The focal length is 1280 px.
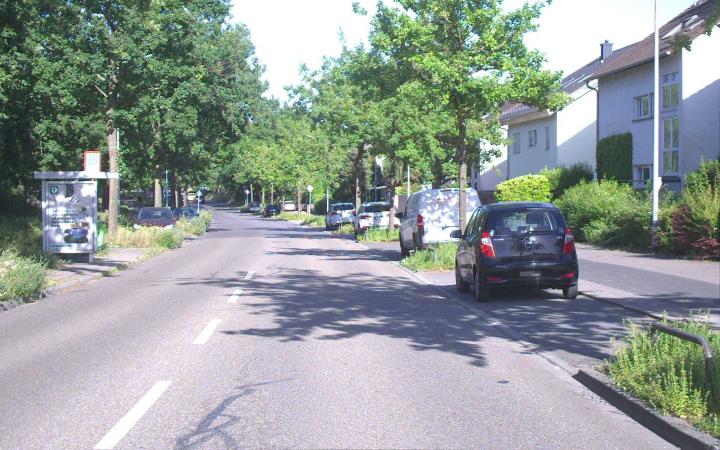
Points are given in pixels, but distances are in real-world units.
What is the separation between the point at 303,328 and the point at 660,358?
20.3 feet

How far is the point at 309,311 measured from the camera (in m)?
18.1

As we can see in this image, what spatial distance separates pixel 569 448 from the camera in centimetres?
815

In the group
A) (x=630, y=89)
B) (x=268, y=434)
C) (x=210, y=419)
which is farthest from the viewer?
(x=630, y=89)

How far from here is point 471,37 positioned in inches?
1172

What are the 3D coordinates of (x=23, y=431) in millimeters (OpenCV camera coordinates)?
(-2239, 1402, 8611)

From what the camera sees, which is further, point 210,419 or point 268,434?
point 210,419

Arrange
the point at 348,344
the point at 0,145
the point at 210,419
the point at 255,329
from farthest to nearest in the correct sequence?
the point at 0,145
the point at 255,329
the point at 348,344
the point at 210,419

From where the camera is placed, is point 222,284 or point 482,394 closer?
point 482,394

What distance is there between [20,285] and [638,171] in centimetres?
3826

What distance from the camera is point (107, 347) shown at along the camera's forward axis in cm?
1391

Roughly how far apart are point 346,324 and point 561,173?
4393 cm

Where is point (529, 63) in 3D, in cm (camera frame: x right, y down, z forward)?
(399, -362, 2978)

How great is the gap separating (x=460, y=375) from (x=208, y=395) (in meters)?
2.53

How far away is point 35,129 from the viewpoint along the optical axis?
5316cm

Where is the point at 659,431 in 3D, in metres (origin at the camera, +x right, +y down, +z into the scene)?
(2.04, 1.42, 8.70)

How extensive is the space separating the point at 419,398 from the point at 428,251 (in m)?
21.3

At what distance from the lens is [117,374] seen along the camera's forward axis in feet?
37.5

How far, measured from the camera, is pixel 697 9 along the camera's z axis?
59510 millimetres

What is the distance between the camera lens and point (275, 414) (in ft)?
30.3

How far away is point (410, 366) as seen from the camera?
39.7 feet

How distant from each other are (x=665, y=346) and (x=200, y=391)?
379 centimetres

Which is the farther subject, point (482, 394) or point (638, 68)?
point (638, 68)
